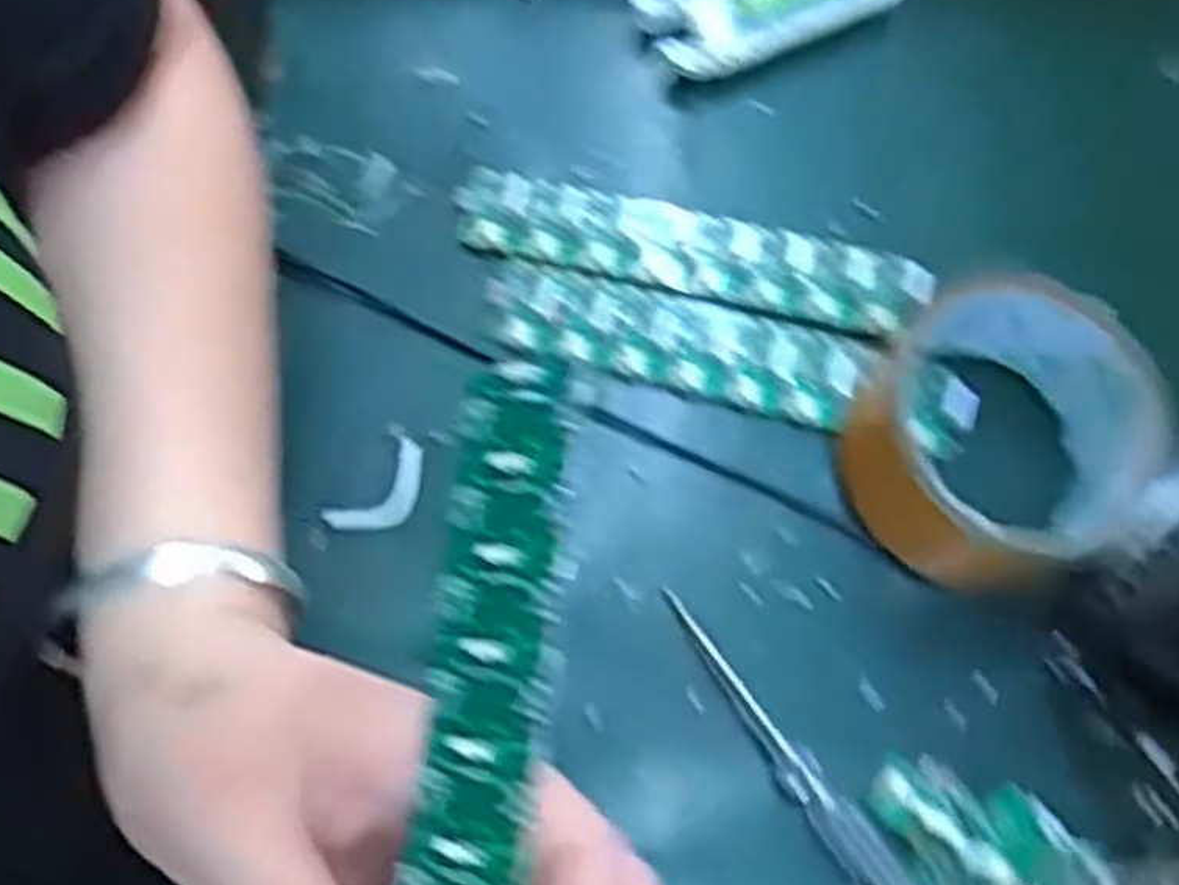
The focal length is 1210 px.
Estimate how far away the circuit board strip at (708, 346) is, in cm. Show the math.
Opposite edges: (489, 294), (856, 389)
True span ≈ 12.8 cm
Span in the image = √((856 − 489)² + (389 − 294)²) = 379 px
Distance from the camera = focal length × true span ÷ span in the image = 1210 × 12.8 ÷ 379 = 40.9 cm
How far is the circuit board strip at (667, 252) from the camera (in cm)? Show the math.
Opposite edges: (454, 202), (923, 304)
True span ≈ 16.7 cm
Span in the image = √((923 − 454)² + (304 − 202)²) = 480 px
Distance from the camera = focal length × true span ÷ span in the image = 1210 × 16.7 ÷ 480 = 42.1 cm
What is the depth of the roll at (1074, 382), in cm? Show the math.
Opposite edges: (1105, 304), (901, 565)
True span ≈ 10.6 cm
Span in the image = √((1105 − 901)² + (565 − 304)²) = 331 px
Distance from the camera = focal length × true span ÷ span in the image = 1210 × 10.6 ÷ 331 = 38.7 cm
